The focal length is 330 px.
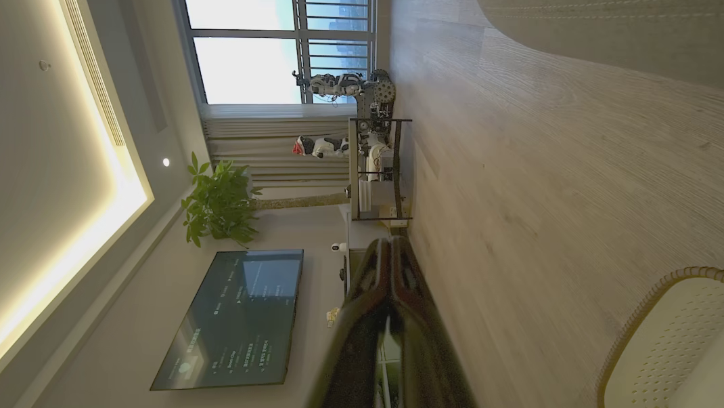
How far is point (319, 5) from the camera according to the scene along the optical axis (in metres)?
3.38

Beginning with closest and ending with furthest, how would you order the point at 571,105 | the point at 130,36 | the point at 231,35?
the point at 571,105 < the point at 130,36 < the point at 231,35

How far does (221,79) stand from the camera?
12.148ft

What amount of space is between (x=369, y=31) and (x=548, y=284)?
342.1 centimetres

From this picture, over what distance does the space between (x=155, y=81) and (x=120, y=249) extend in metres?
1.60

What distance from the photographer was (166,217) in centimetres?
356.5

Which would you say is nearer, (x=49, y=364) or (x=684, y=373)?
(x=684, y=373)

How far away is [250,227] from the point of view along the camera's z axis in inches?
131.22

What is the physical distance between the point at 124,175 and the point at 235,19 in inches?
71.98

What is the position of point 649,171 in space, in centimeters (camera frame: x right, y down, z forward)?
(46.3, -5.2, 50.2)

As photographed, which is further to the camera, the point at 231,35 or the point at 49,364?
the point at 231,35

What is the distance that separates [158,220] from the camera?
11.418 ft

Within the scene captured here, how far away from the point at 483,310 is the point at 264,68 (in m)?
3.39

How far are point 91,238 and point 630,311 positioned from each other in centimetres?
345.5

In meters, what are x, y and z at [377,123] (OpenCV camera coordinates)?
(0.175, -0.857, 3.566)

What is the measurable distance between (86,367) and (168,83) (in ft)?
8.21

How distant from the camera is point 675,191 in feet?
1.51

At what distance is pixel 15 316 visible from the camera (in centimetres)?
216.3

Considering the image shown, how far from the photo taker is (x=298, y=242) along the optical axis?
3.10m

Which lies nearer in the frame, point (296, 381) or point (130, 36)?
point (296, 381)

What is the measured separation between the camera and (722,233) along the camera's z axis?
396mm

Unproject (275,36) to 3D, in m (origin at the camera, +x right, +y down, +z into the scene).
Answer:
(-0.895, -1.728, 3.504)

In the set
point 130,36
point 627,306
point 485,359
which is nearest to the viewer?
point 627,306
